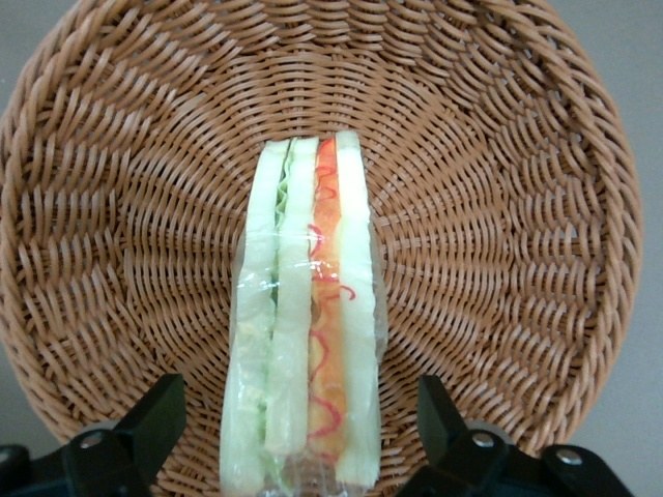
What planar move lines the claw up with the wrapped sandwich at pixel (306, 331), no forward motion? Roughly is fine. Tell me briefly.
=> It needs 0 cm to the right and 3 cm up.
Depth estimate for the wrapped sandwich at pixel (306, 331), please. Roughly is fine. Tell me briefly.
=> About 13 cm from the camera.
